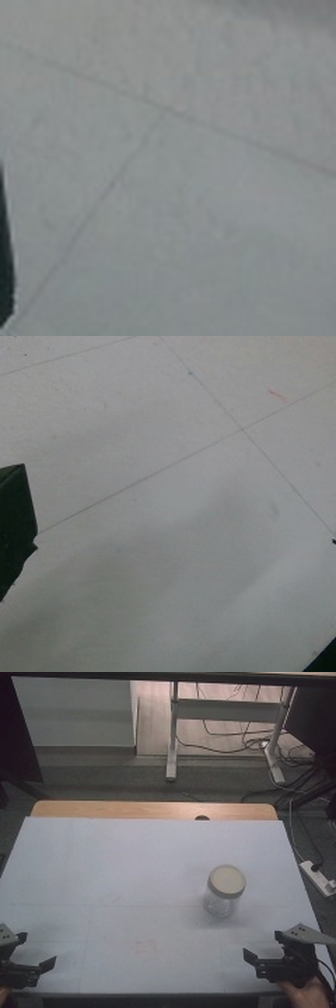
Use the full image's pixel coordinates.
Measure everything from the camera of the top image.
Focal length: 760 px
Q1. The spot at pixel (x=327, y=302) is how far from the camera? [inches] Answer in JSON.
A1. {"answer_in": 5.8}

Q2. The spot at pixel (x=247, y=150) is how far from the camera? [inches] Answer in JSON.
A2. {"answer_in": 6.7}

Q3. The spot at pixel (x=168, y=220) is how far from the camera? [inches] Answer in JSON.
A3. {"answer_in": 6.6}

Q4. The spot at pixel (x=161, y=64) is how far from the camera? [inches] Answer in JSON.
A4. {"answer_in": 7.5}

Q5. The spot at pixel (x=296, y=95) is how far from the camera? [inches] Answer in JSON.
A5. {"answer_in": 6.8}

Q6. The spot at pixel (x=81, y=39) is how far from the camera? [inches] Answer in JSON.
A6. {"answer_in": 8.1}

